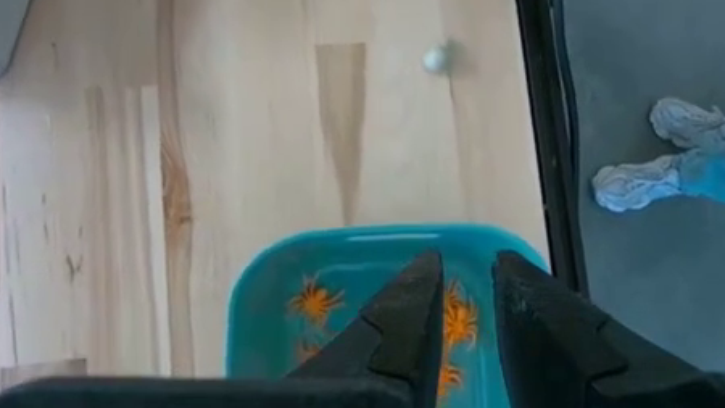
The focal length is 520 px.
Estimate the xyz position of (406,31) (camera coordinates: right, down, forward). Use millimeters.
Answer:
(29, -111, 330)

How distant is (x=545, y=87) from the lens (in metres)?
0.328

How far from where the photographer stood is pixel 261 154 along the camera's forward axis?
12.63 inches

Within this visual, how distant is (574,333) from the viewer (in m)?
0.068

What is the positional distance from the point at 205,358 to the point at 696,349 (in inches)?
46.64

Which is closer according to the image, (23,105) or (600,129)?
(23,105)

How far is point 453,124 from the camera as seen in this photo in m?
0.325

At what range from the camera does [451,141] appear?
0.324 m

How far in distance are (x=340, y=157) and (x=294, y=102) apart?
0.145 feet

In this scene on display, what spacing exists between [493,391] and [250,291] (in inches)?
6.03

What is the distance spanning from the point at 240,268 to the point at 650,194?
1.060m

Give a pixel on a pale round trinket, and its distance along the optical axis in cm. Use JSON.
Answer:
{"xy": [435, 57], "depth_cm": 32.8}

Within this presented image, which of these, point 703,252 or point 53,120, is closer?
point 53,120

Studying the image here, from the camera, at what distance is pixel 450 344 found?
29.9cm

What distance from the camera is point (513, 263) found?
95mm

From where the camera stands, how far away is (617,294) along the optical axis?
1.119m

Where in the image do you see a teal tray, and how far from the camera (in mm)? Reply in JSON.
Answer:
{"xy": [265, 313], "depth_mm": 279}

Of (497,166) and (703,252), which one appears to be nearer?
(497,166)

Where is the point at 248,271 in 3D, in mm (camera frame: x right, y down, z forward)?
(-48, 29, 234)
